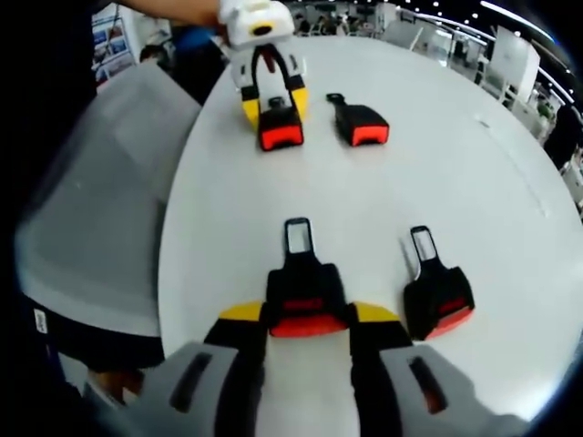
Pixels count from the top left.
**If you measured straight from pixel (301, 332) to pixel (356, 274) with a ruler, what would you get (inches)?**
About 2.4 in.

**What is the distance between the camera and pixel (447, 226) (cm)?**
14.8 cm, roughly.

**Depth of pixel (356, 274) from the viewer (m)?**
The camera is 0.139 m from pixel (356, 274).

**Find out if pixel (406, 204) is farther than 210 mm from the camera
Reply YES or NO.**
NO

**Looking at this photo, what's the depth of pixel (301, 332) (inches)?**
Approximately 4.1 in.

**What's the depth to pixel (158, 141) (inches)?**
I'd estimate 9.0 in.

